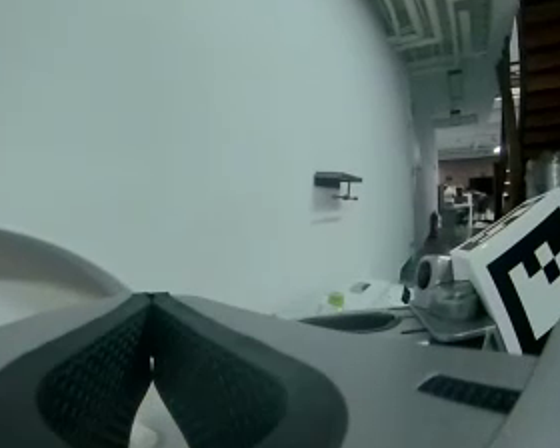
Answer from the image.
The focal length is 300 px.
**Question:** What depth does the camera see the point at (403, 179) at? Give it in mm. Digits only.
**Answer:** 2921

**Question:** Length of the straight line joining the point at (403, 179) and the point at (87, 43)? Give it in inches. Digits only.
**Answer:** 115.3

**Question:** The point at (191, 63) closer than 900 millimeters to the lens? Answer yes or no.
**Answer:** Yes

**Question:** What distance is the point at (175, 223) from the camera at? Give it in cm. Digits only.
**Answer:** 57.8

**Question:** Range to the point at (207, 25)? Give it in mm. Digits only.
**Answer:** 612

